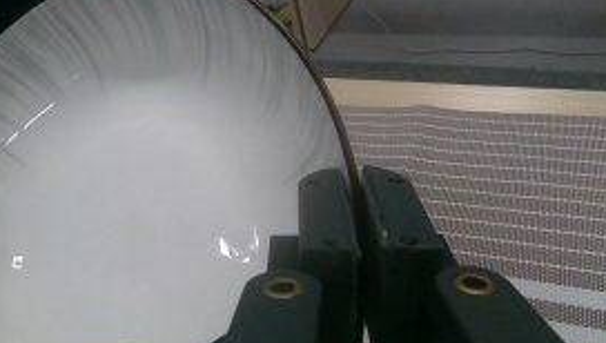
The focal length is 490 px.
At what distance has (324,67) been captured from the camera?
1694 mm

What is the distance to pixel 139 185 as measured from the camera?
0.574 feet

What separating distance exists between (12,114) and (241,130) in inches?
3.54

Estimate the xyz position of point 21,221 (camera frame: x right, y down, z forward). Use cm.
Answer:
(-10.6, 1.9, 18.2)

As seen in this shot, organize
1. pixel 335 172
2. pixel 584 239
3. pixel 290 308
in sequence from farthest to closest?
pixel 584 239 > pixel 335 172 > pixel 290 308

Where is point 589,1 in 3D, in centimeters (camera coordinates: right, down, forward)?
(102.1, -60.8, 171.3)

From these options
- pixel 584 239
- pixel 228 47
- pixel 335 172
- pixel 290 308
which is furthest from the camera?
pixel 584 239

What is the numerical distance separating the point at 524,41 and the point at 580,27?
0.19 metres

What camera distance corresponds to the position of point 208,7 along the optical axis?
6.05 inches

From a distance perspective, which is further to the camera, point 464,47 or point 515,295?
point 464,47

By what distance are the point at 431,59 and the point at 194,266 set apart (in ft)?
5.20

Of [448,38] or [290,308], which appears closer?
[290,308]

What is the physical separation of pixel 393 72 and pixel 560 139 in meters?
1.31

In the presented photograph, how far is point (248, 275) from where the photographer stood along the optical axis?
15.1cm

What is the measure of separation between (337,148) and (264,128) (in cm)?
3.6

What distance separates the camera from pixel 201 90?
166 millimetres

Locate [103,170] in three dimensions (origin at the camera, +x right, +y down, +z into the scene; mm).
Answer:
(-74, 0, 179)

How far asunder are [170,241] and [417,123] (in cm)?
26.1

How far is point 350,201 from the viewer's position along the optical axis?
98 mm

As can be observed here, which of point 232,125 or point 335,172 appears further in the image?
point 232,125

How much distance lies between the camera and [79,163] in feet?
0.59

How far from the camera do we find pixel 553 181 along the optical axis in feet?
1.02

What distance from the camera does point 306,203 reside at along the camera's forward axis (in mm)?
91
